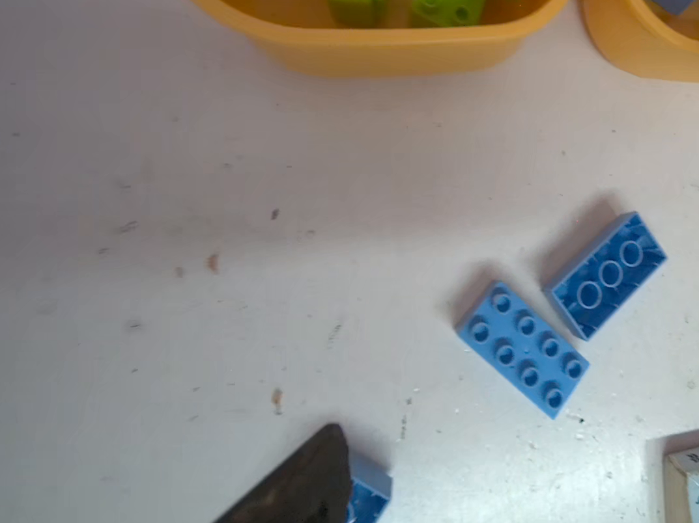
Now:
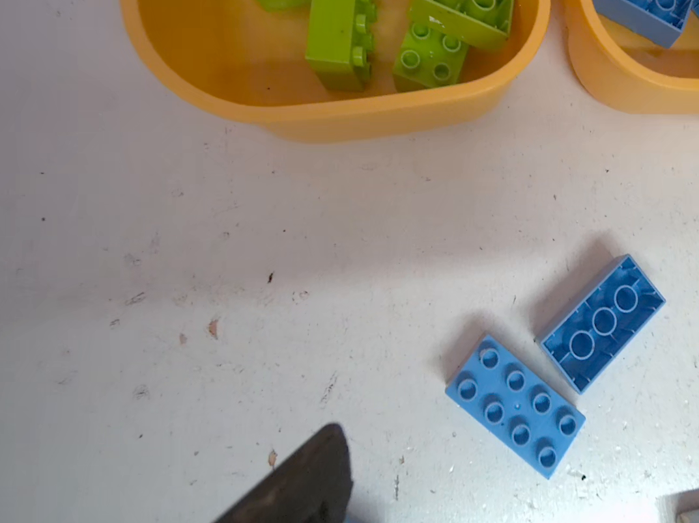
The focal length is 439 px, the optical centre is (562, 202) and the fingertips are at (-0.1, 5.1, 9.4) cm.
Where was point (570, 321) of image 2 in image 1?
[578, 273]
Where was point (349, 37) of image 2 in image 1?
out of view
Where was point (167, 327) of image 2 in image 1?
[162, 259]
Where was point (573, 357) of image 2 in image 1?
[581, 306]
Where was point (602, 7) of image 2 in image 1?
out of view
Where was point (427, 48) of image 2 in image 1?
out of view
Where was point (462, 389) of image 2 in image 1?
[475, 332]
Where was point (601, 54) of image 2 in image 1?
[624, 12]
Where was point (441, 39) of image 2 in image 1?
out of view
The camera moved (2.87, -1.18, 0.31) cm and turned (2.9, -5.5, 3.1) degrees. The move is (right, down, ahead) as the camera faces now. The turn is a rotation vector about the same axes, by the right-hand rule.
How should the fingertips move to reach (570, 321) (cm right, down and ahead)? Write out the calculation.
Same point in image 1: (578, 273)
Lens distortion: small
Corrected for the turn = (578, 273) rotated by (-2.9, 5.5, -3.1) degrees = (625, 295)
Shift in x = 625 - 570 = 55 px
Pixels from centre = 625 - 562 = 63 px
Depth = (focal length * move right - pixels from centre * move ahead) / shift = (439 * 2.87 - 63 * 0.31) / 55 = (1259.93 - 19.53) / 55 = 1240.4 / 55 = 22.6 cm
Right of the camera: about 0.4 cm
Down from the camera: about 5.7 cm
Offset = (right, down, depth) - fingertips = (0.4, 5.7, 22.6) - (-0.1, 5.1, 9.4) = (0.5, 0.6, 13.2) cm
Is that point where the fingertips would close? no
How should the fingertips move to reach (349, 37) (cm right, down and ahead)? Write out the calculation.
Same point in image 1: out of view, so can't triangulate
Estimated depth: about 20.8 cm
Right of the camera: about -10.1 cm
Down from the camera: about -7.4 cm
Offset = (right, down, depth) - fingertips = (-10.1, -7.4, 20.8) - (-0.1, 5.1, 9.4) = (-10.0, -12.5, 11.4) cm
Is that point where the fingertips would close? no
